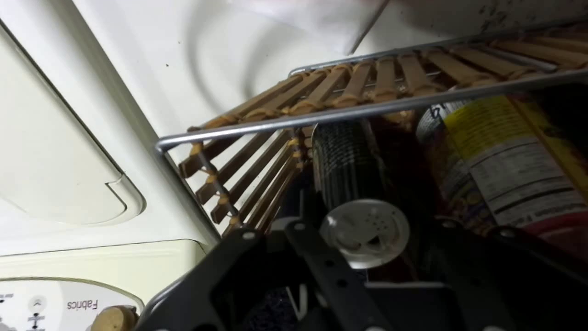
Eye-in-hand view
[request] Camera-to-red-lidded container near x=510, y=158 range in cm? Digits only.
[reply] 15.5
[request] is the black spice shaker near x=351, y=186 behind the spot at x=72, y=272 depth-wise
[reply] no
[request] In terms of distance from the camera, does the brown wicker basket near x=385, y=80 exceed the spot at x=30, y=214?
[reply] no
[request] The spot at x=28, y=205 — depth in cm? Digits only.
[reply] 31.0
[request] Let me know the depth of the spot at x=154, y=50. Answer in cm. Digits only.
[reply] 20.1
